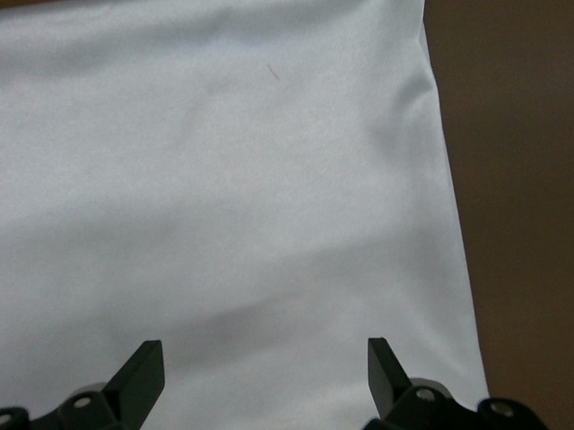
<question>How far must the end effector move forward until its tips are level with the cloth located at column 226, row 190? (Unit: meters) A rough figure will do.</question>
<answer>The forward distance from the fingertips along the tool axis to the cloth located at column 226, row 190 is 0.08 m.</answer>
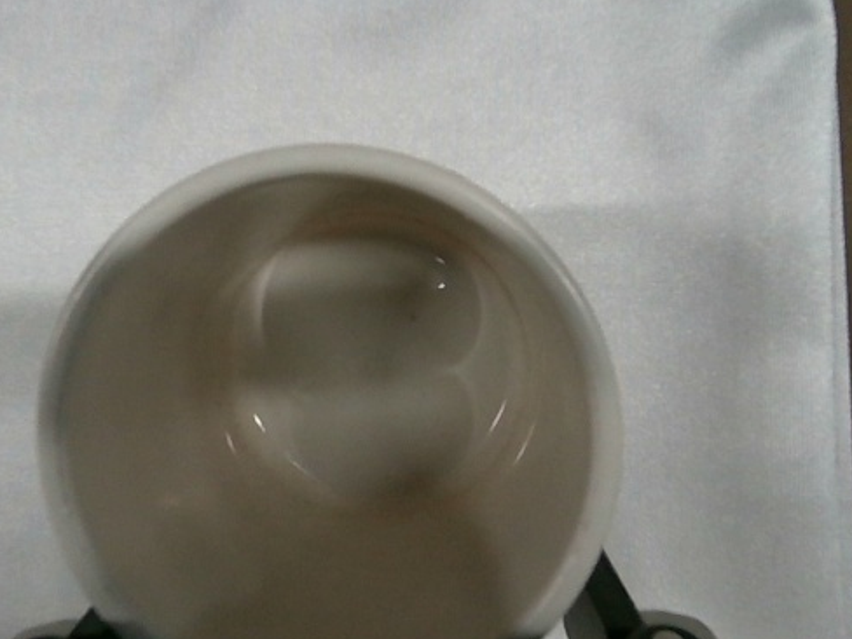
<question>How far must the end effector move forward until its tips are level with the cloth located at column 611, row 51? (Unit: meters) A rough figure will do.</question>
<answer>The forward distance from the fingertips along the tool axis to the cloth located at column 611, row 51 is 0.03 m.</answer>
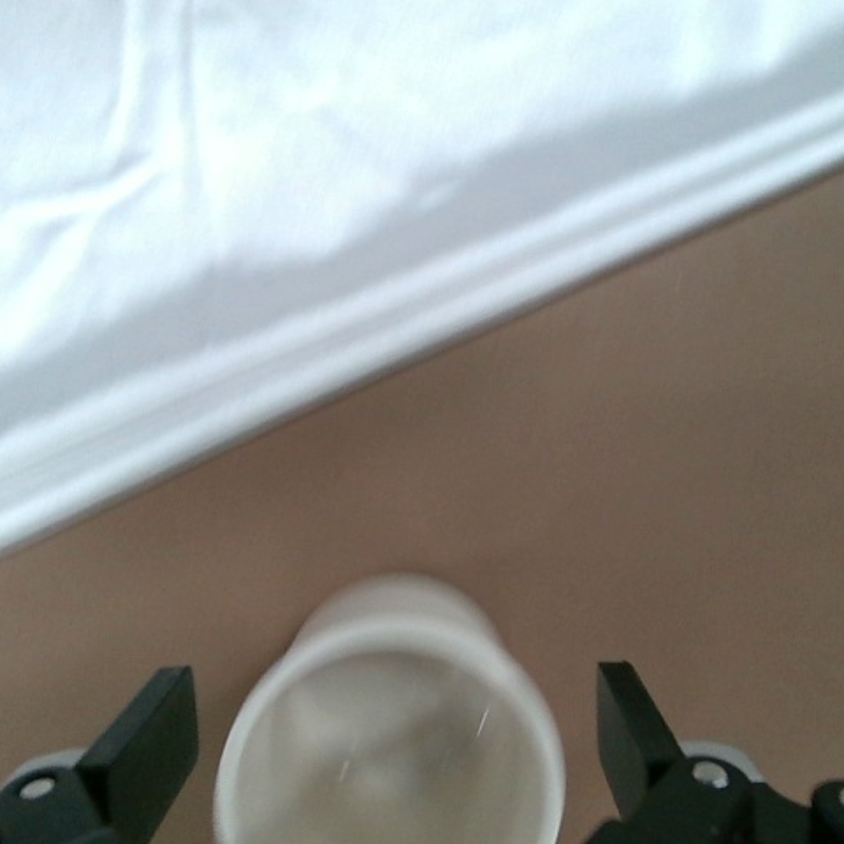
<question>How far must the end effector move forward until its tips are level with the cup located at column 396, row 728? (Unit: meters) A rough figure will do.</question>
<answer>The forward distance from the fingertips along the tool axis to the cup located at column 396, row 728 is 0.09 m.</answer>
